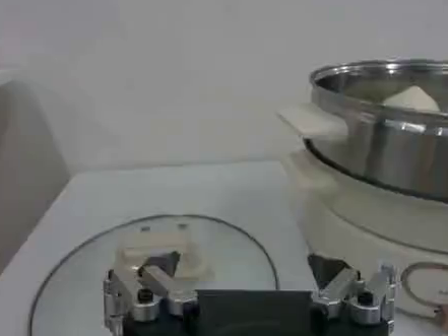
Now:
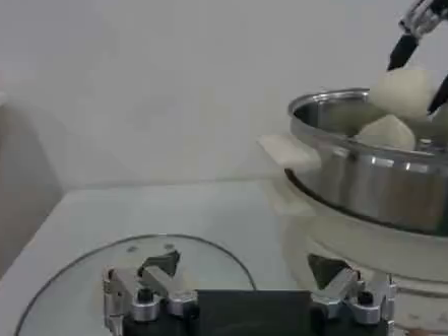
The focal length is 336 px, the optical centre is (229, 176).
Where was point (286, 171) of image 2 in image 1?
[308, 144]
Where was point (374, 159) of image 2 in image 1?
[404, 125]
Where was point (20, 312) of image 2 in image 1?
[32, 291]
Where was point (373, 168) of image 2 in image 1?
[402, 134]
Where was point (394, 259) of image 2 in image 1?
[424, 232]
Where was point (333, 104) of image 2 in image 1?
[355, 76]
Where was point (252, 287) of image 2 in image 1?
[268, 266]
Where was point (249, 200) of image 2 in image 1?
[261, 181]
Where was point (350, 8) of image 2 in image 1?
out of view
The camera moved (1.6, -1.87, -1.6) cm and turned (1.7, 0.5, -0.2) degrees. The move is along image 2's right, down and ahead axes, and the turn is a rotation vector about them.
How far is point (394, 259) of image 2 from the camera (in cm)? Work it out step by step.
In image 1: (424, 232)
Lens distortion: small
Without the rotation = (424, 232) rotated by (-1.7, -0.5, 0.2) degrees = (421, 243)
Disparity in x = 421 − 394 = 27 px
Pixels from centre = 421 − 229 = 192 px
Depth = (focal length × move right − pixels from centre × move ahead) / disparity = (336 × 1.6 − 192 × (-1.6)) / 27 = (537.6 − (-307.2)) / 27 = 844.8 / 27 = 31.3 cm
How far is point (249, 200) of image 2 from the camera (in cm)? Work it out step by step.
In image 1: (261, 181)
Lens distortion: small
Without the rotation = (261, 181) rotated by (-1.7, -0.5, 0.2) degrees = (258, 191)
Disparity in x = 258 − 249 = 9 px, too small to triangulate
Estimated depth ≈ 64.8 cm
